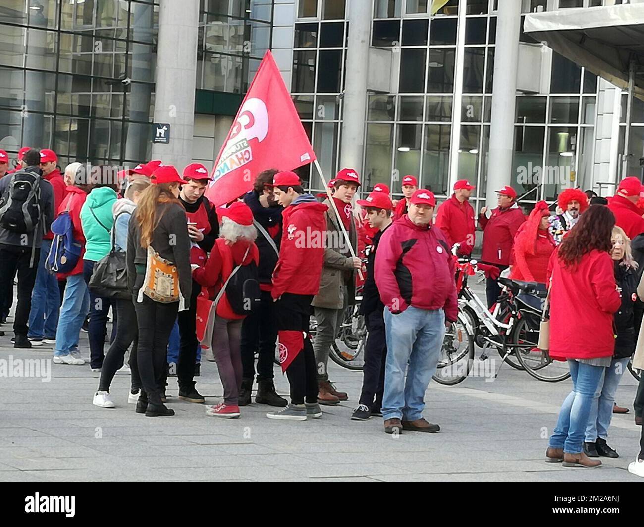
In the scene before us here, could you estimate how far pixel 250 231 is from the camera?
9.61 meters

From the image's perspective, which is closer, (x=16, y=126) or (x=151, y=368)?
(x=151, y=368)

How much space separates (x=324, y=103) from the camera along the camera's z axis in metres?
40.5

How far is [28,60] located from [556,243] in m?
21.1

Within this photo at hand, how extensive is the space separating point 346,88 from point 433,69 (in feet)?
9.75

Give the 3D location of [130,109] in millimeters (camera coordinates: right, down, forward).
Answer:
(-5469, -4390, 34344)

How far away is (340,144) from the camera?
1571 inches

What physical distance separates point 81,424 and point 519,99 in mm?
29644

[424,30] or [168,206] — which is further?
[424,30]

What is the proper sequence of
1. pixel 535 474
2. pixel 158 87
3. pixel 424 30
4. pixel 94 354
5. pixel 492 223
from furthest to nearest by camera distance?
pixel 424 30 → pixel 158 87 → pixel 492 223 → pixel 94 354 → pixel 535 474

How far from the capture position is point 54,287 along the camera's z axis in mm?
13672

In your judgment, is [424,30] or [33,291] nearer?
[33,291]

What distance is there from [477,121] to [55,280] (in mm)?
25317

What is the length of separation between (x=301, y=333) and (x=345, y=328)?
3645mm

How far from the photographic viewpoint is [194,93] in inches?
1243

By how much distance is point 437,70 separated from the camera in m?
38.1

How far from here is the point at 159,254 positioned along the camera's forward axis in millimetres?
9312

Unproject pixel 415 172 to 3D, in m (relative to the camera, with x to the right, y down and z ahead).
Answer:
(3.04, -2.95, 39.03)

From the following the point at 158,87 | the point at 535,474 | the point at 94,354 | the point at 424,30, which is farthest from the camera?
the point at 424,30

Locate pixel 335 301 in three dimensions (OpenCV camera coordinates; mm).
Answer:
(117, 336, 10750)

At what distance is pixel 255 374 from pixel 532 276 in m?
4.13

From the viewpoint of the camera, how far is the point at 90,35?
33.2 m

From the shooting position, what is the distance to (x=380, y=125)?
131 ft
